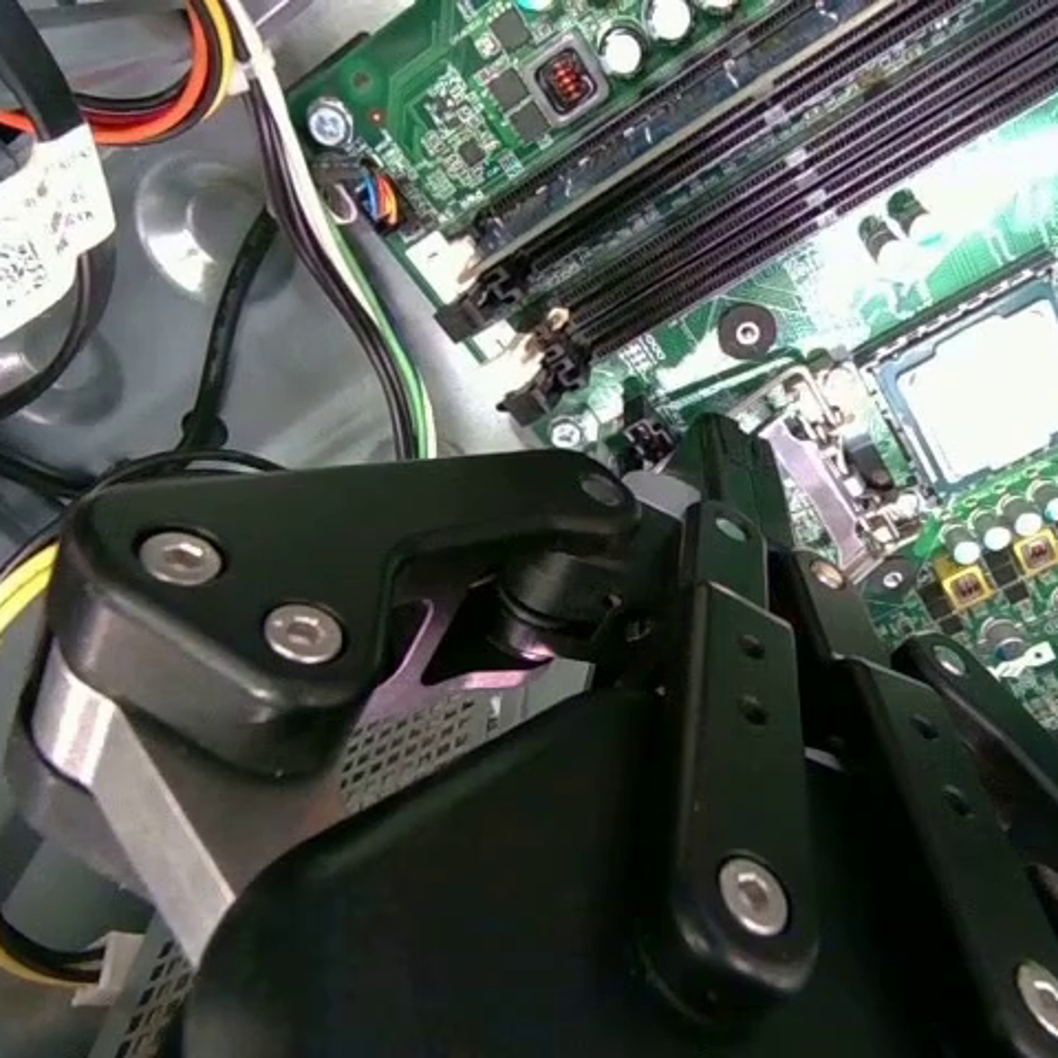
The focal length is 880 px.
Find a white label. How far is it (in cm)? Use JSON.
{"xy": [25, 230], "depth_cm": 8.6}
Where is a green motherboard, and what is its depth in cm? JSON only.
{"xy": [1048, 375], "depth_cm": 17.7}
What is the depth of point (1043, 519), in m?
0.199
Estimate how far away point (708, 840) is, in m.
0.067
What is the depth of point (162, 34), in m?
0.117
